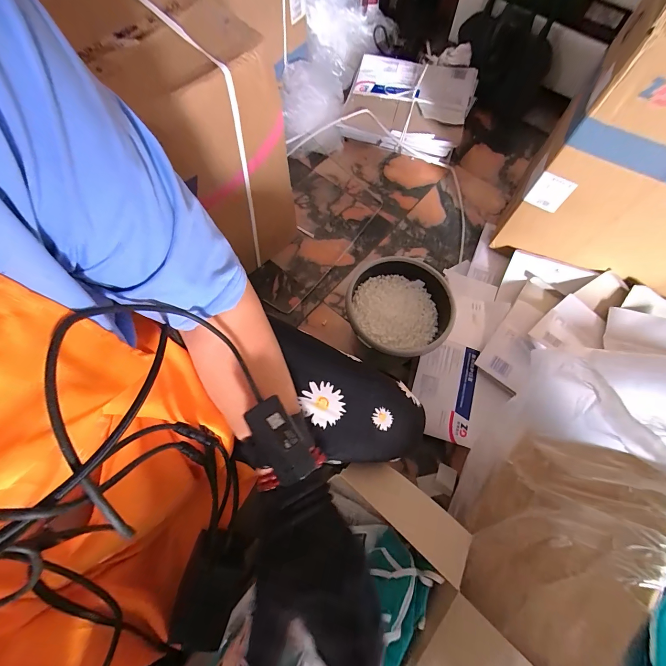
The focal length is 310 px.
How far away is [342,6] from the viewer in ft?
4.01

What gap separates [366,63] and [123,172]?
1361mm

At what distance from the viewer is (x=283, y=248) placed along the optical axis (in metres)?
1.01

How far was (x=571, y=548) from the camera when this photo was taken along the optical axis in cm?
33.4

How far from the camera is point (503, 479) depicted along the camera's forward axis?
434 millimetres

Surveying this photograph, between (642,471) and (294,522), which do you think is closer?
(294,522)

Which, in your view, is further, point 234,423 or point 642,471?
point 642,471

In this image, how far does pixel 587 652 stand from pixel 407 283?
2.128 feet

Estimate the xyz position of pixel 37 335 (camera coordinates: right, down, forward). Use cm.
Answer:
(-16.6, 0.1, 17.4)

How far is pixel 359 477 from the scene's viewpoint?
1.292ft

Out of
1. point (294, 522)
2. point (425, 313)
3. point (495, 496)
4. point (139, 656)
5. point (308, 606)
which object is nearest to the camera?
point (308, 606)

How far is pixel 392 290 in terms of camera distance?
75.9cm

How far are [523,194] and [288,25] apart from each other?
2.894 feet

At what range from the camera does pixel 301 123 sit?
1.10m

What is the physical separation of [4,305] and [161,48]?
2.189 feet

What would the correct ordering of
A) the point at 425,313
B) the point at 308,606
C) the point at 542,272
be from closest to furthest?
1. the point at 308,606
2. the point at 425,313
3. the point at 542,272

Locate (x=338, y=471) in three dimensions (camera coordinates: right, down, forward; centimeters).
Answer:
(0.8, 17.4, 38.9)

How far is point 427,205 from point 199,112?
0.80 metres

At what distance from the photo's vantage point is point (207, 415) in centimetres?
30.6

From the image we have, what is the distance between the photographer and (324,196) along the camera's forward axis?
112.0cm

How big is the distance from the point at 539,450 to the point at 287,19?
1.33 metres

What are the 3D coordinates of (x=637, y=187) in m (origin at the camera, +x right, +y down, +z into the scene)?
(0.698, -0.335, 0.711)

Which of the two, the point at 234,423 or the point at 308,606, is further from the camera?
the point at 234,423
